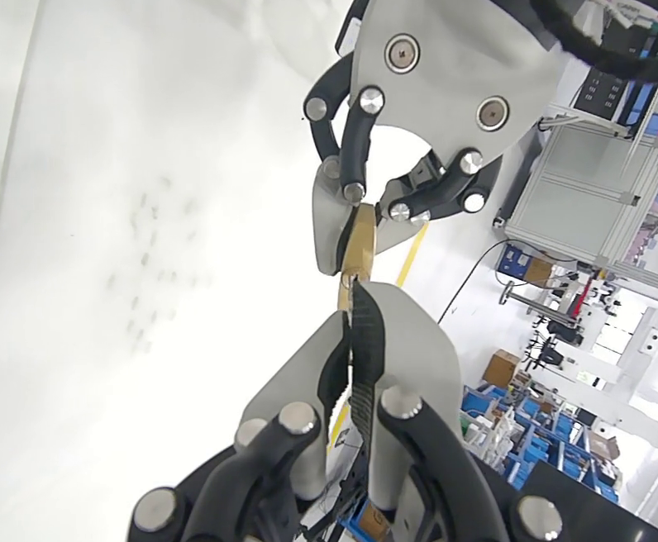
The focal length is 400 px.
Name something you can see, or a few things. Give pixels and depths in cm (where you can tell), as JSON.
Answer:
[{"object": "aluminium-framed enclosure", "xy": [589, 198], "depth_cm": 267.4}, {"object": "brass lock", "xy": [362, 247]}]

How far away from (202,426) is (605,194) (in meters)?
3.074

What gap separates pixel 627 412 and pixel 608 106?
442.3cm

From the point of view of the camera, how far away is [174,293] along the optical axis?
27.1 cm

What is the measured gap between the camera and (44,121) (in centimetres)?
18.5

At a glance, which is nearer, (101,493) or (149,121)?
(149,121)

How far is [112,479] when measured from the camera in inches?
11.15

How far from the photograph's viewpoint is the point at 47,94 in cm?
18.3

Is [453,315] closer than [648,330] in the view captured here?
Yes

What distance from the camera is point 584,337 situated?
19.254 ft

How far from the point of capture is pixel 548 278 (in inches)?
132.77

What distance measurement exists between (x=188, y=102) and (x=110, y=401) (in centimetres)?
20.3

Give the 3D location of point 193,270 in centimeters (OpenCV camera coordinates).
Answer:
(-9.4, 0.0, 27.7)

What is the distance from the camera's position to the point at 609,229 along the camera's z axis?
2.576 m

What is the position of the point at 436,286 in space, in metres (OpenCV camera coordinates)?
(0.731, 0.108, 2.637)

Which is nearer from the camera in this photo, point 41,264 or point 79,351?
point 41,264

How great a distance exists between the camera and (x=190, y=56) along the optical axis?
0.226 meters

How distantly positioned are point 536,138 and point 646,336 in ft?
13.150
